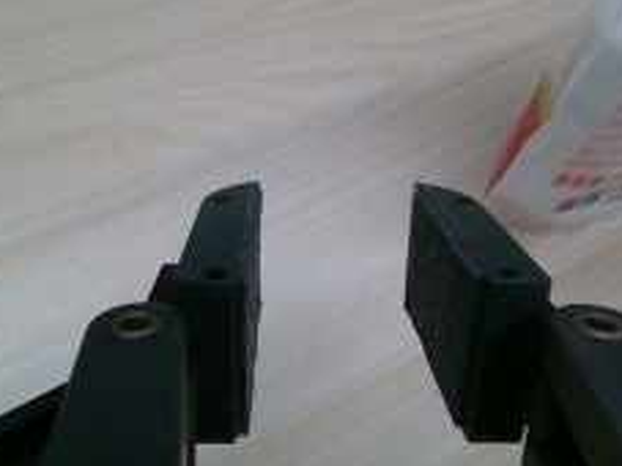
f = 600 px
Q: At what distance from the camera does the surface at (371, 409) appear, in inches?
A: 6.7 inches.
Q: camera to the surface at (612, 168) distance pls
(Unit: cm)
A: 17.6 centimeters.
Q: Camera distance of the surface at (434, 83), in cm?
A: 25.2 centimeters.
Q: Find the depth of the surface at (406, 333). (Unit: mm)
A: 185 millimeters.
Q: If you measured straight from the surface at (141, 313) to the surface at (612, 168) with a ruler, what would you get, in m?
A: 0.152 meters.
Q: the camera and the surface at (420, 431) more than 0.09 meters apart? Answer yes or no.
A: Yes.
